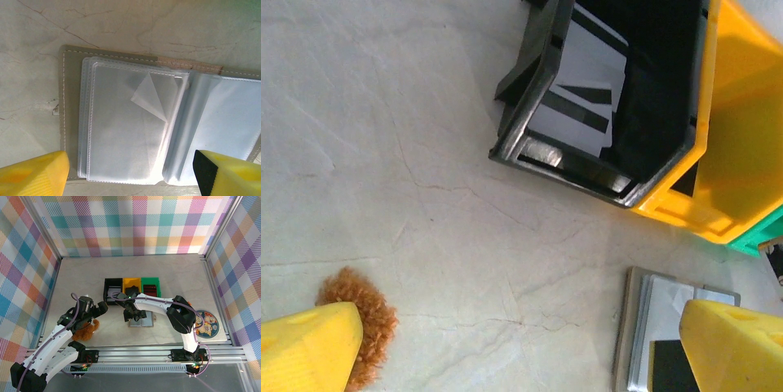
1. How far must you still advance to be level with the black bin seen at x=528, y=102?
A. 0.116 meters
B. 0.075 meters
A
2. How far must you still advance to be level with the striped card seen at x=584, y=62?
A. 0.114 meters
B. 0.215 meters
B
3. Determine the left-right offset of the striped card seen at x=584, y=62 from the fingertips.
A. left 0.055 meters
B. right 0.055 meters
B
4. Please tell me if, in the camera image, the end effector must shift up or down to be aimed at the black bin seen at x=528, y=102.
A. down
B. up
B
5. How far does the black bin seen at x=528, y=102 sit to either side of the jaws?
Right 0.006 meters
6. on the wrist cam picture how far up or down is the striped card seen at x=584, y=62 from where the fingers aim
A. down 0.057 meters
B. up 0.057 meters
B
